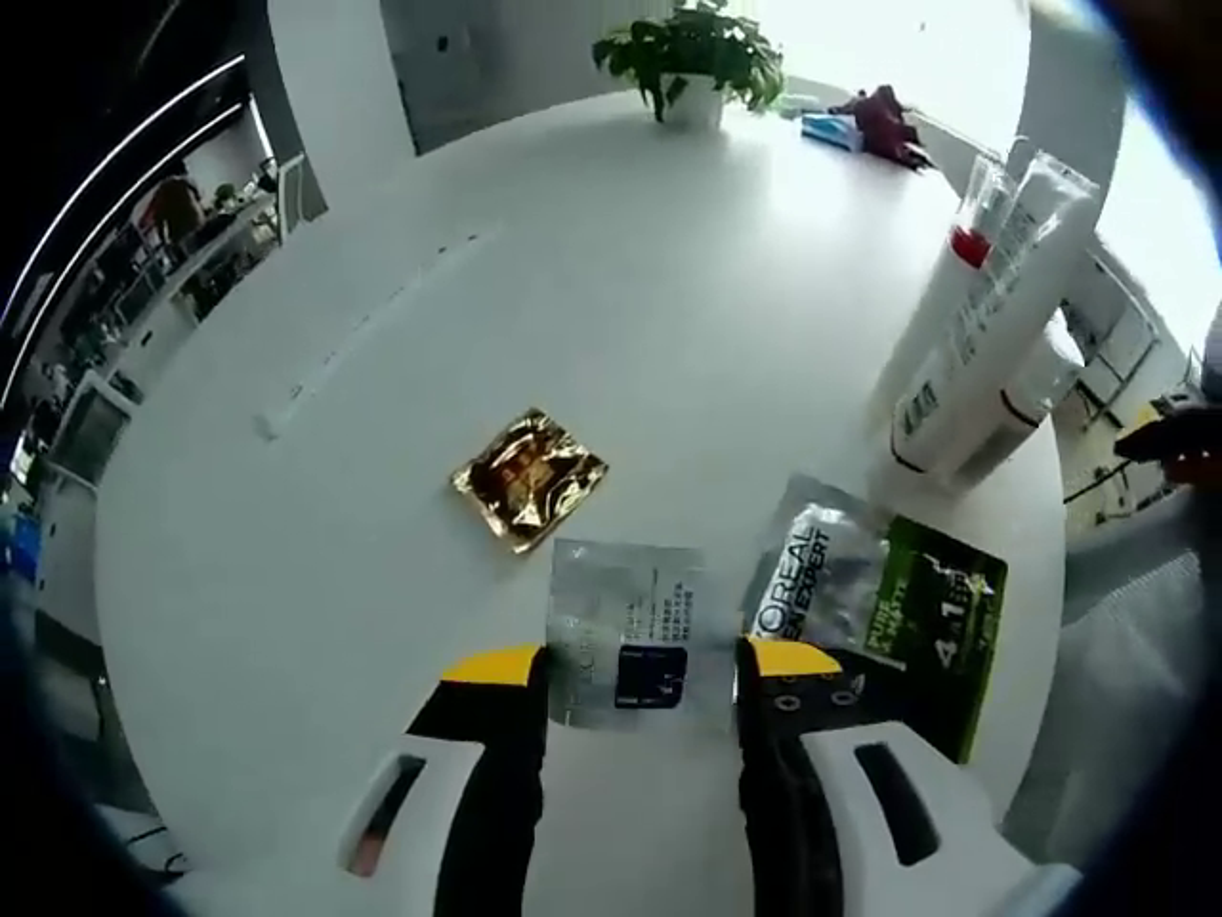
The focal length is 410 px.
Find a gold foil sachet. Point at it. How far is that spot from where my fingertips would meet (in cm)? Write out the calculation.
Where the fingertips would meet: pixel (611, 613), depth ~ 12.4 cm
Gold foil sachet: pixel (537, 472), depth ~ 20.8 cm
Forward = object depth - fingertip depth = 20.8 - 12.4 = 8.4 cm
Right of the fingertips ~ -4.0 cm
Down from the fingertips ~ -4.3 cm
Straight-line distance = sqrt(forward**2 + right**2 + down**2) = sqrt(8.4**2 + (-4.0)**2 + (-4.3)**2) = 10.2 cm
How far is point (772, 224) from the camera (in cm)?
34.8
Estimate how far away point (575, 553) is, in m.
0.123
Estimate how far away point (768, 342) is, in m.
0.251
